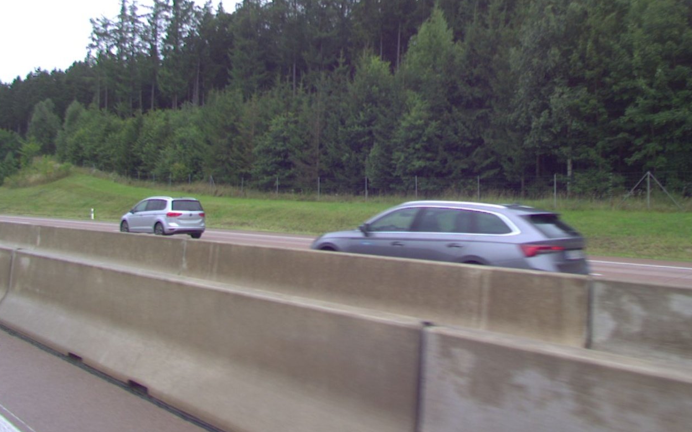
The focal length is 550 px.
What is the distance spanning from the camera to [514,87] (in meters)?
36.5

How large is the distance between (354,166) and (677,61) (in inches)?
959

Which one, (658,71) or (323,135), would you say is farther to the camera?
(323,135)

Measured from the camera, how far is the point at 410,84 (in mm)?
46587

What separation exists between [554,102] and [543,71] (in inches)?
139

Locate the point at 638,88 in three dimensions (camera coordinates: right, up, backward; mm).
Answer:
(17073, 7236, -31301)

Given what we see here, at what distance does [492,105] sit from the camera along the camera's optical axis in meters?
39.3

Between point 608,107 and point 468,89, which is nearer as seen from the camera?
point 608,107

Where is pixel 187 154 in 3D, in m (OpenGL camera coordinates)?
(-18.90, 7.16, -66.37)

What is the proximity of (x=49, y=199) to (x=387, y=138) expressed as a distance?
52359 millimetres

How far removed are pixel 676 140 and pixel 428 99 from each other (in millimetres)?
21910

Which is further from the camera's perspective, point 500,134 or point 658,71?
point 500,134

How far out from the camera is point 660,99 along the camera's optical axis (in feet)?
97.2

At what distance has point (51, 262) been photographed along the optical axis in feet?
36.3

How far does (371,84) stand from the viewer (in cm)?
4815

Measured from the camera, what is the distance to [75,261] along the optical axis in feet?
35.3

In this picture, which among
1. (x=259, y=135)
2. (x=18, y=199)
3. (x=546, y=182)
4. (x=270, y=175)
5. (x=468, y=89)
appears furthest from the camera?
(x=18, y=199)

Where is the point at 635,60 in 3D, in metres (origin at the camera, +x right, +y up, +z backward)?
(15.75, 8.21, -29.00)

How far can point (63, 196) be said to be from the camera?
72.6 meters

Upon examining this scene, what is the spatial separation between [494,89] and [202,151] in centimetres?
3491

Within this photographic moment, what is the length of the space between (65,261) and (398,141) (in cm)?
3179

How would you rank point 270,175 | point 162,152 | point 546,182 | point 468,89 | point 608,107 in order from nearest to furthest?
point 608,107 < point 546,182 < point 468,89 < point 270,175 < point 162,152

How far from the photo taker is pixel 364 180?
46911 millimetres
